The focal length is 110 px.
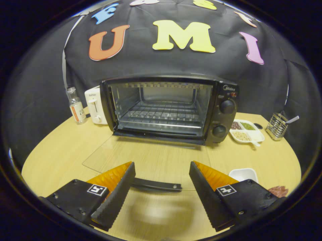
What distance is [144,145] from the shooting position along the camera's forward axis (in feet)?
0.973

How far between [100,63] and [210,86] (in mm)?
683

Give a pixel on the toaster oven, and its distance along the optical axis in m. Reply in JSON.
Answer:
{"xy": [169, 109], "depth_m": 0.404}

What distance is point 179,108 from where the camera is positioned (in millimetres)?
406

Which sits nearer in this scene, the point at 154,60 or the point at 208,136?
the point at 208,136

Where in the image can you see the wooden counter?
(60, 157)

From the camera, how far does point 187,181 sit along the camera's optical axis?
0.176 meters

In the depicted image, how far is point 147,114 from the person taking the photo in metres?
0.368

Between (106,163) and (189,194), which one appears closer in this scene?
(189,194)

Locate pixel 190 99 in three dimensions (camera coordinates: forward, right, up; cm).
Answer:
(44.0, 12.3, 10.4)

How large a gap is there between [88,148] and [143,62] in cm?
55.0

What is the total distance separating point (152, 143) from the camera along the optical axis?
30.2cm

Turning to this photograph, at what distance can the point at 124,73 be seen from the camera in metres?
0.549

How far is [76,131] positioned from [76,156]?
192 millimetres

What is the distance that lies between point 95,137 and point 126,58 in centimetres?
52.1

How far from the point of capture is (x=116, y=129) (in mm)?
309

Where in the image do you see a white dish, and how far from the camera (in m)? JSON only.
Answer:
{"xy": [243, 174], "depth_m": 0.136}

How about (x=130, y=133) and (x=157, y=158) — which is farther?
(x=130, y=133)

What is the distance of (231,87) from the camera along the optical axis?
0.178 m

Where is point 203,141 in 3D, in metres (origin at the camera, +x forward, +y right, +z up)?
(0.259, 0.108, -0.063)
